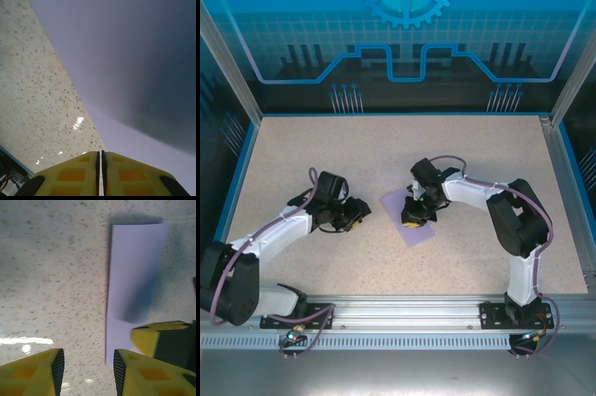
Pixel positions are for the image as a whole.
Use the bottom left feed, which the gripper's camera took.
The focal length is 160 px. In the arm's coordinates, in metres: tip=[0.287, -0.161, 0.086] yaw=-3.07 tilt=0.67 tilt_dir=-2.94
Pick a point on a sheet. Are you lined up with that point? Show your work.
Sheet: pixel (136, 261)
Where the gripper would land if lowered straight down: (39, 309)
Error right in the picture ≈ 0.136 m
Error up in the picture ≈ 0.030 m
Picture right, in the arm's axes = (cos(yaw), sin(yaw)) = (cos(-3.07), sin(-3.07)) = (-0.997, -0.072)
Picture up, in the arm's axes = (-sin(yaw), cos(yaw)) = (0.072, -0.997)
Move = error right · picture right + error up · picture up = 0.136 · (-0.997, -0.072) + 0.030 · (0.072, -0.997) = (-0.133, -0.040) m
Goal = tip + move = (0.287, -0.161) + (-0.133, -0.040) = (0.154, -0.201) m
Length of the move = √((-0.133)² + (-0.040)²) = 0.139 m
Lined up (within 0.02 m)? 0.139 ≥ 0.02, so no
